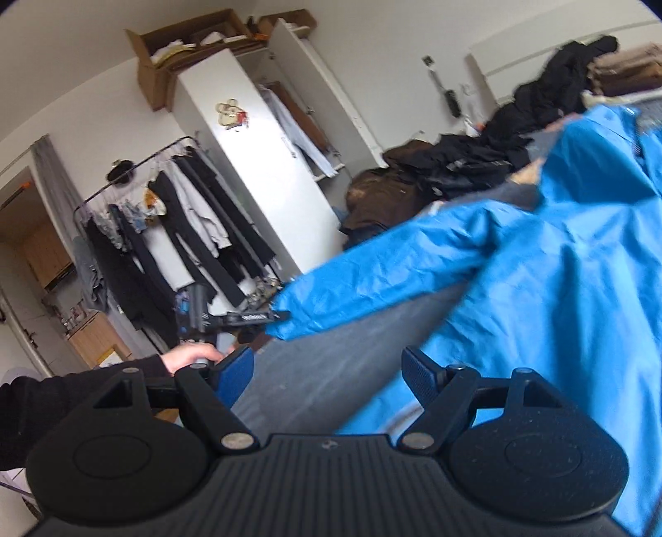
Tell me how far into the scene point <356, 159> sits, measured from the camera. Answer: 2.02 m
Tell me how far into the scene point <184, 145> sits, measured from the camera. Answer: 1.76 m
Tell me how far into the scene point <540, 310> sits, measured from the camera. Answer: 0.21 m
Tell me how far into the scene point <269, 278> sits, measured from the camera. Answer: 2.09 m
